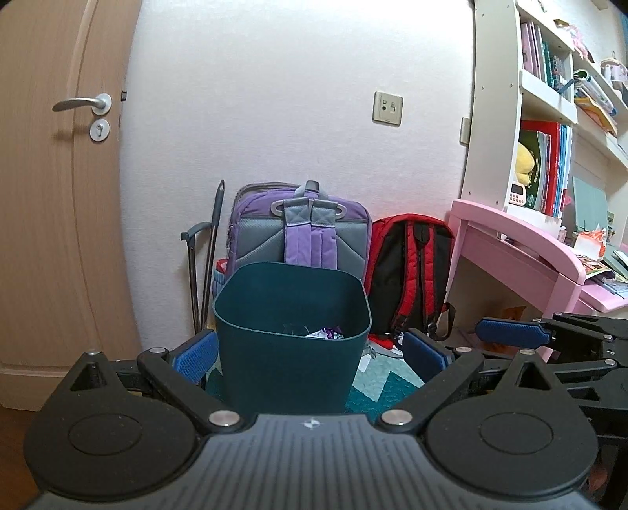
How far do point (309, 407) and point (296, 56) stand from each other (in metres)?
0.761

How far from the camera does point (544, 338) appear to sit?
0.145 m

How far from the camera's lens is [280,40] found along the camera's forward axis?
1.923 feet

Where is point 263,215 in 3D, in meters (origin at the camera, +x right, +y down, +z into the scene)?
(-0.088, -0.086, 0.557)

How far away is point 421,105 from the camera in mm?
698

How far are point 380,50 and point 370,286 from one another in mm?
651

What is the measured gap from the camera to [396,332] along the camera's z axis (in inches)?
30.67

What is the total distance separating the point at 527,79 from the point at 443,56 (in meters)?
0.267

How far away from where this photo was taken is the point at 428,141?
738mm

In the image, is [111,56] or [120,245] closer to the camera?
[111,56]

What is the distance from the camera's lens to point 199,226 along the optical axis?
693 millimetres

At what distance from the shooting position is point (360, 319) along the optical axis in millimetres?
451

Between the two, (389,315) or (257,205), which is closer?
(257,205)

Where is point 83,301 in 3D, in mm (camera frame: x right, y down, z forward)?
(-619, 113, 626)

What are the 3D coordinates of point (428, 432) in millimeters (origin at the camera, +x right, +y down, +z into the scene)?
(24, 35, 49)

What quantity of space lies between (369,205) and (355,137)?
19.2 cm

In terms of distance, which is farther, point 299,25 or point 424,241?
point 424,241

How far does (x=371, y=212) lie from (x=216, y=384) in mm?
596

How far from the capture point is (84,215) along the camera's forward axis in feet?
1.830

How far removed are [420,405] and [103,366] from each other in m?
0.096

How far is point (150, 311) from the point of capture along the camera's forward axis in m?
0.806
